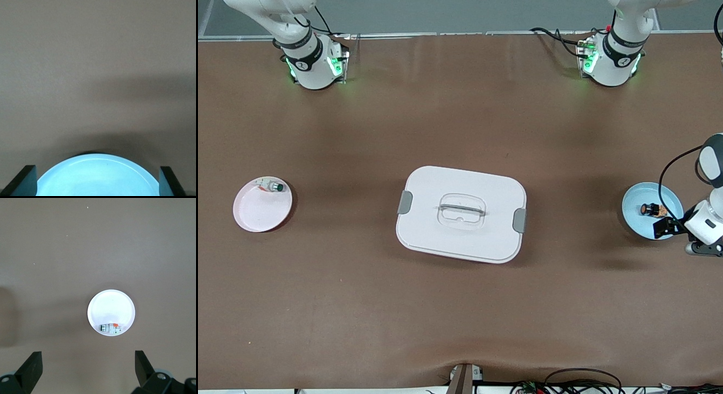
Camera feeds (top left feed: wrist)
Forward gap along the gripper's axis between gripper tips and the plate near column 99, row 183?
9.5 cm more.
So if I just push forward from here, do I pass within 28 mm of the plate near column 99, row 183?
No
